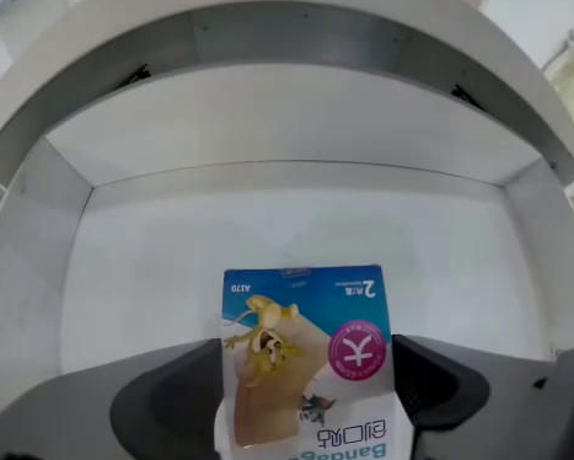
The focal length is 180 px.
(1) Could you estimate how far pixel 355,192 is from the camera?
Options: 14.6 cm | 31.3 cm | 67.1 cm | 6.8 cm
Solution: 14.6 cm
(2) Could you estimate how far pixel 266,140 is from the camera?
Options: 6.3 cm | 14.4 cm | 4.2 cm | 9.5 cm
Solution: 14.4 cm
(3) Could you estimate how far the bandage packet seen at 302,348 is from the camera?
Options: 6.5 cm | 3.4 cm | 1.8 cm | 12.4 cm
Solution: 6.5 cm
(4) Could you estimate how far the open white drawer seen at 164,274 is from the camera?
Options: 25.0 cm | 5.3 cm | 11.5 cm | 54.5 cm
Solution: 11.5 cm
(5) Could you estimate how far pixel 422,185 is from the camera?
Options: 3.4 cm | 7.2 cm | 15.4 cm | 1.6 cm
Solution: 15.4 cm
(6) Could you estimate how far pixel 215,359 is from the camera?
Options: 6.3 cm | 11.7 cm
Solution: 6.3 cm
